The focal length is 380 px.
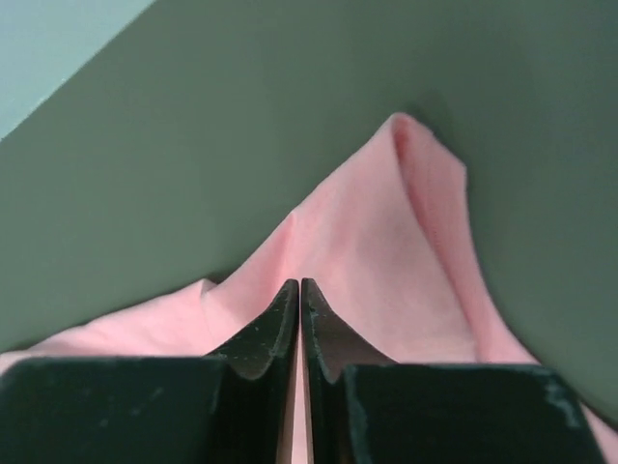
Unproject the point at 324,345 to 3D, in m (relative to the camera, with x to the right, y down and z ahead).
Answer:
(0.004, 0.024, 0.084)

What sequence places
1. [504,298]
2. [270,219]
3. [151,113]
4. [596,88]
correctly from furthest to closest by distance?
[151,113], [270,219], [504,298], [596,88]

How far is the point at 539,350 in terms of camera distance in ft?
0.489

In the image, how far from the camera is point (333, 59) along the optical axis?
0.567 ft

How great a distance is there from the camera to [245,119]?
0.657 ft

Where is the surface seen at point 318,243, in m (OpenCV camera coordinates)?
(0.005, 0.004, 0.186)

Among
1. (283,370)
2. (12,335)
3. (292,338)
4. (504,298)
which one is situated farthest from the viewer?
(12,335)

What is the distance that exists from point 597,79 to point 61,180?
33.3 centimetres

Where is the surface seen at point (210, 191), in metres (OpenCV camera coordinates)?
(-0.057, -0.025, 0.219)

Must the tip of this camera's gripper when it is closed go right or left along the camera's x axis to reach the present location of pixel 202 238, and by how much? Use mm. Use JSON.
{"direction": "left", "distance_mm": 60}

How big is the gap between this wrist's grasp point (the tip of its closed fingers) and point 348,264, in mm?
39

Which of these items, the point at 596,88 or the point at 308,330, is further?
the point at 596,88

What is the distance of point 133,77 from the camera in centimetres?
23.6

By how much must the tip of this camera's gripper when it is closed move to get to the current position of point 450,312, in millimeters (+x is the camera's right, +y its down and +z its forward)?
(64, 13, 11)

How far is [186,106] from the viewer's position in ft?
0.717

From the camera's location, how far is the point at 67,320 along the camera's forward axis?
315mm

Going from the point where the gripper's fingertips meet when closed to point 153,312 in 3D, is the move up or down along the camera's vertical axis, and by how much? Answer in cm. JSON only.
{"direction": "down", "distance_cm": 3.2}

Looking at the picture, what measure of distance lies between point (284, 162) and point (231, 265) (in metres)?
0.068

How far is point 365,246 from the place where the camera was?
0.572 feet

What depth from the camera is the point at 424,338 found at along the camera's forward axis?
16.7 cm

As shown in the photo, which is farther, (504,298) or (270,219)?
(270,219)

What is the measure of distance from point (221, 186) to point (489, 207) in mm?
138

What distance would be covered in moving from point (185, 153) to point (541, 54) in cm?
18.1

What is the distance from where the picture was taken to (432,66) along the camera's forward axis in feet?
0.504

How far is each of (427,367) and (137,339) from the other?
0.272 metres

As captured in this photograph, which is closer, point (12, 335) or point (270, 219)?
point (270, 219)

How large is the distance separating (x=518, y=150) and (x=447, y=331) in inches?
3.08
